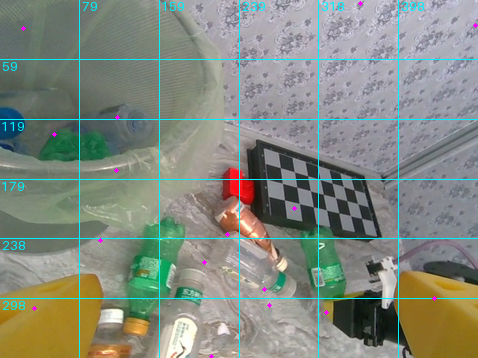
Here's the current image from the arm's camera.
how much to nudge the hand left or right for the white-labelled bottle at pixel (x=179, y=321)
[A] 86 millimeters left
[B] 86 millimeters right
[A] 86 millimeters left
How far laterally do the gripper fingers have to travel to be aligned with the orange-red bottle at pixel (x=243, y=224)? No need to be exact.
5 millimeters left
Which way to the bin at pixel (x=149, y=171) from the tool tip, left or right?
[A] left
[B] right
[A] left
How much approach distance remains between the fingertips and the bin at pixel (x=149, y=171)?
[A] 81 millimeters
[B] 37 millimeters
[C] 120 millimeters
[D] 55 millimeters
[C] 120 millimeters
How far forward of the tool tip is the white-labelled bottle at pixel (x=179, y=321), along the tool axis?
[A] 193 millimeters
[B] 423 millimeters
[A] 193 millimeters
